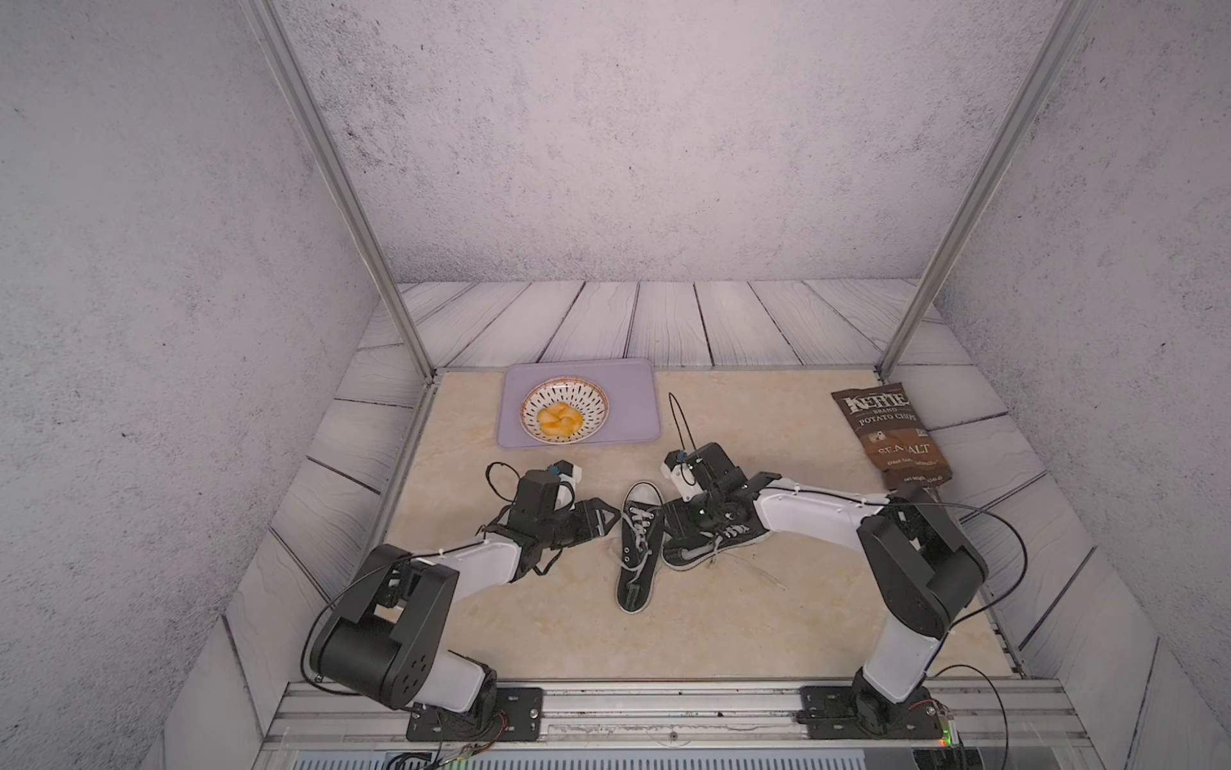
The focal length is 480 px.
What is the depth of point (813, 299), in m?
1.109
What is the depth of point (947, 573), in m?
0.495
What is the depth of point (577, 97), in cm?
81.0
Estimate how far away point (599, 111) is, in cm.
82.7
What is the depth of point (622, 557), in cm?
88.5
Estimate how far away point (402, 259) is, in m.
1.032
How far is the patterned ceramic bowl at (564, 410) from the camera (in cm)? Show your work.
True span ≈ 18.7 cm
Edge pixels: (537, 437), (592, 382)
Apparent span = √((592 − 537)² + (437 − 382)²) = 78 px
Distance = focal length × true span / apparent span = 480 × 18.7 / 78 = 115.1 cm
